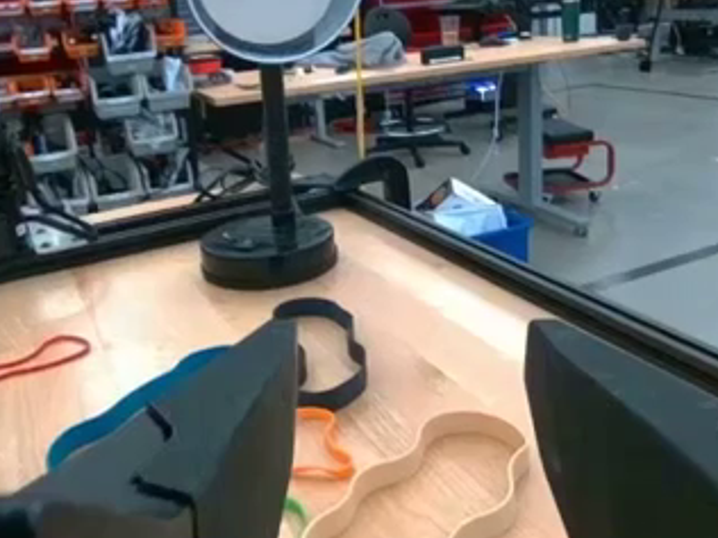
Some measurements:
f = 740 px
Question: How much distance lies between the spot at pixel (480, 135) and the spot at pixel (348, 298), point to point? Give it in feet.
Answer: 11 feet

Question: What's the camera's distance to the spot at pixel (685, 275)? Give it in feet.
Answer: 8 feet

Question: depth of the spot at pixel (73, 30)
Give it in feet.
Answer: 7 feet

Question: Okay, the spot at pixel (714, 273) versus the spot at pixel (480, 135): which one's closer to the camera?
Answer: the spot at pixel (714, 273)

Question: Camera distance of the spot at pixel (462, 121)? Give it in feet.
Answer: 12 feet

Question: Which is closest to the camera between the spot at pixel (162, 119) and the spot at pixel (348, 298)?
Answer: the spot at pixel (348, 298)

